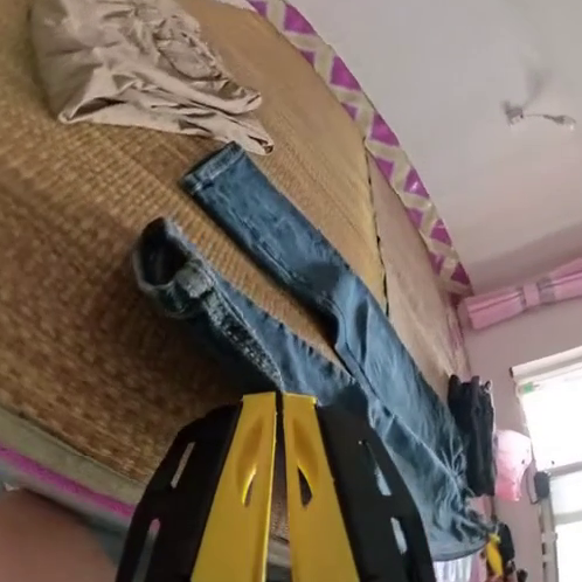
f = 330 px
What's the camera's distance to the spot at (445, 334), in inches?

81.1 in

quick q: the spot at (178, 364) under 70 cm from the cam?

yep

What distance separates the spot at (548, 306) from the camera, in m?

2.811 m

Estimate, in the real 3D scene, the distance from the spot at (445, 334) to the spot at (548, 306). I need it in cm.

176.5 cm

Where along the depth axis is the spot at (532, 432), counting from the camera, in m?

2.297 m

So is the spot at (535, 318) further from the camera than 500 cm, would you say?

nope

